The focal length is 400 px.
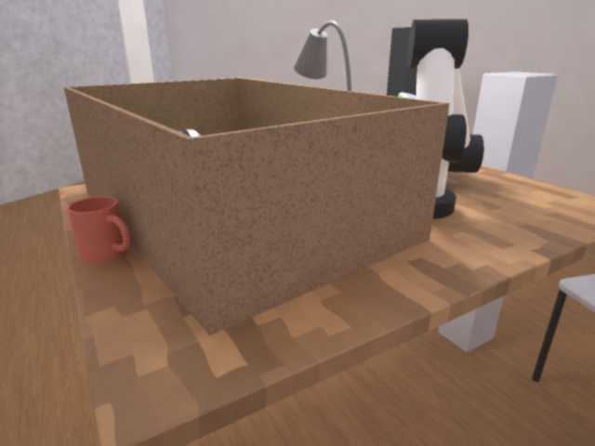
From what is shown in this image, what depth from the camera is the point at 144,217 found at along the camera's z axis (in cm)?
55.1

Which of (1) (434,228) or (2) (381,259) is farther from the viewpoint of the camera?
(1) (434,228)

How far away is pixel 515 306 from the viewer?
210.1 centimetres

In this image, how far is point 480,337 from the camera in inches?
70.68

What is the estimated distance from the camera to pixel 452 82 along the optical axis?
734mm

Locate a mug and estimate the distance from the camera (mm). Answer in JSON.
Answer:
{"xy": [99, 229], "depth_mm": 585}

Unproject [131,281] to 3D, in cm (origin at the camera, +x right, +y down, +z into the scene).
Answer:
(-22.8, 8.0, 55.7)

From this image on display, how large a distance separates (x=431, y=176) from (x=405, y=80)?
139.8 centimetres

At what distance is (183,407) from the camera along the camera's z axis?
36.3 centimetres

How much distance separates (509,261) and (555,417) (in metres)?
1.250

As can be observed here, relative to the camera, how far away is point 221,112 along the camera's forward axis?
1013 mm

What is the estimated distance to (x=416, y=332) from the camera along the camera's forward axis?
0.489 meters

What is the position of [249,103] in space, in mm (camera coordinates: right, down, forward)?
(-119, -296, 1004)

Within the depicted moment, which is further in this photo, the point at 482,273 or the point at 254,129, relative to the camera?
the point at 482,273

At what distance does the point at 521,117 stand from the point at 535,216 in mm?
769

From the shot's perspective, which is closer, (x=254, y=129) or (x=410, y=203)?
(x=254, y=129)

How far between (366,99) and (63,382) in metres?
1.648

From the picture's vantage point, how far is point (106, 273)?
575mm
